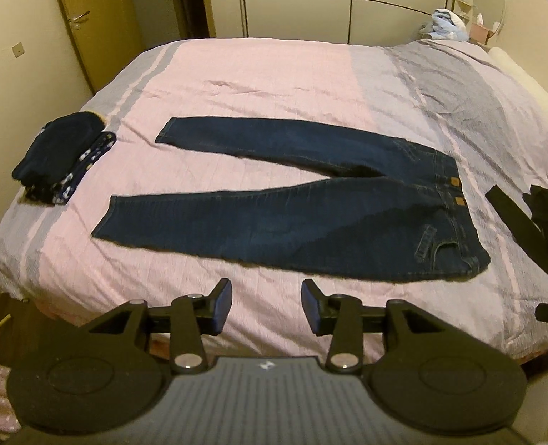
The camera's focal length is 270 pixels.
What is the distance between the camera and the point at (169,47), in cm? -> about 114.6 cm
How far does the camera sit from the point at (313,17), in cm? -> about 174.9 cm
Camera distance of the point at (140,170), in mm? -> about 654 mm
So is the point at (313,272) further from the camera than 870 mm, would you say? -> no
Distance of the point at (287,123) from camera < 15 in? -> no
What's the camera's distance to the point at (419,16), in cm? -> about 151.5 cm
